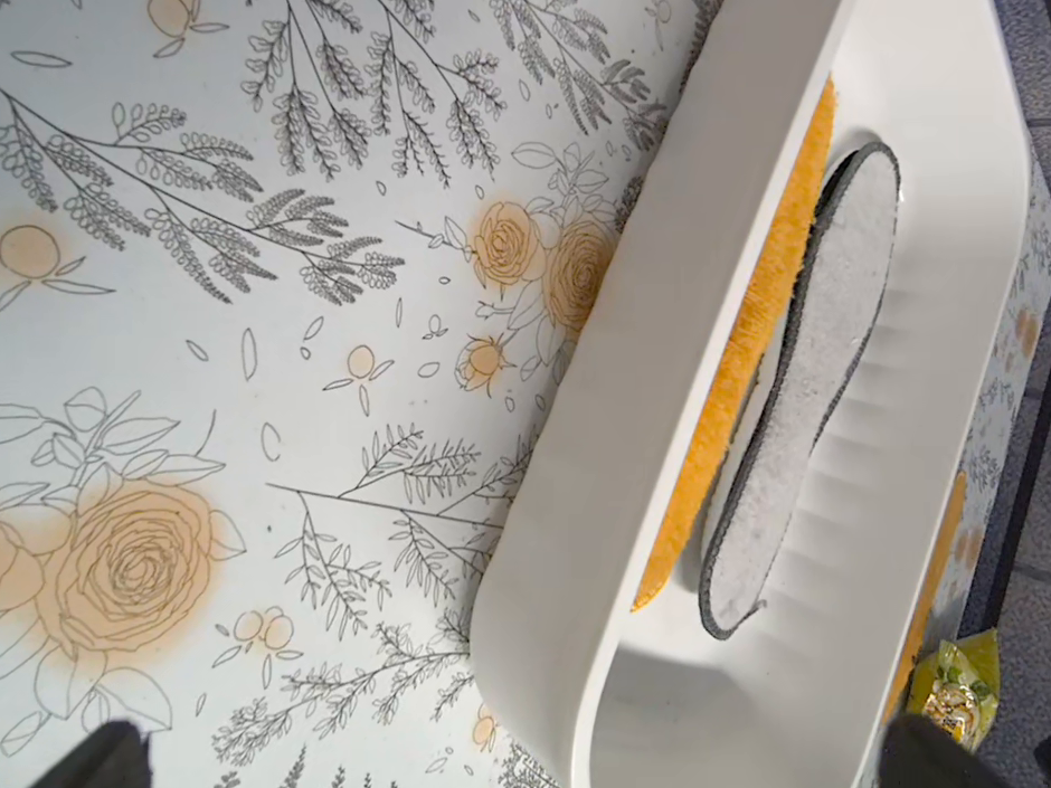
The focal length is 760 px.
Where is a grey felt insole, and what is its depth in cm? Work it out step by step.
Position in the image: (832, 312)
Opposite edges: (725, 637), (883, 146)
Size in the image = √((883 - 725)² + (637 - 146)²) = 516 px
True size ≈ 25.1 cm
Depth = focal length × true size / size in the image = 760 × 25.1 / 516 = 37.0 cm
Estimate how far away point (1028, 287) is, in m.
0.69
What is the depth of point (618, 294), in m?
0.27
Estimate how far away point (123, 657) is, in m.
0.19
